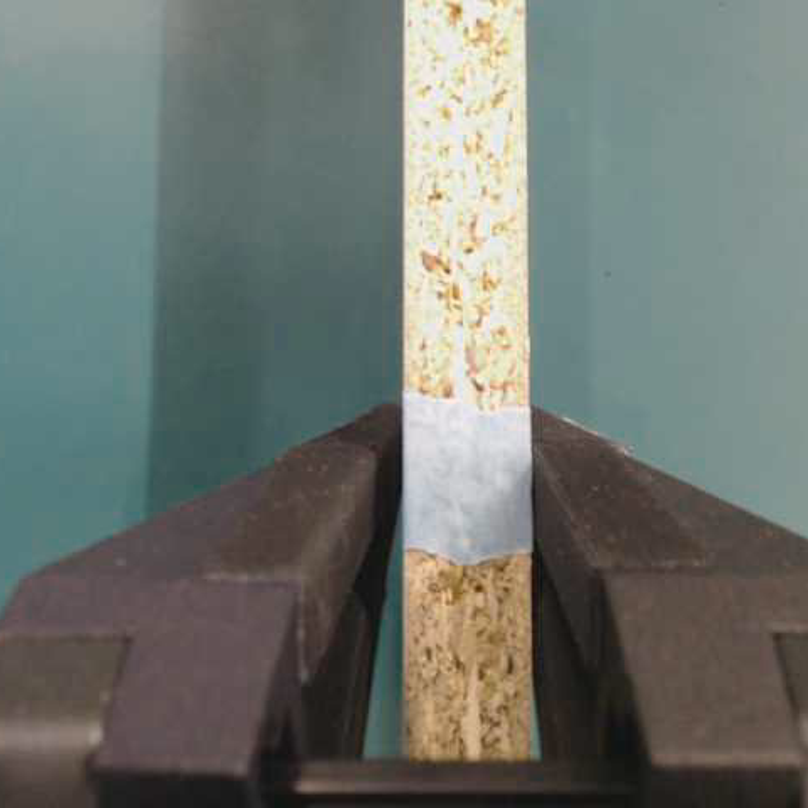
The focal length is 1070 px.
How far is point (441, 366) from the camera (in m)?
0.154
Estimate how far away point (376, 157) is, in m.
0.190
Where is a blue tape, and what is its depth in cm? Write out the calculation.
Pixel: (467, 478)
Opposite edges: (466, 403), (466, 563)
Size in pixels = 563 - 403 = 160 px
True size ≈ 2.3 cm
Depth = focal length × true size / size in pixels = 1070 × 2.3 / 160 = 15.4 cm
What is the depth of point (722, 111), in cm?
19.2
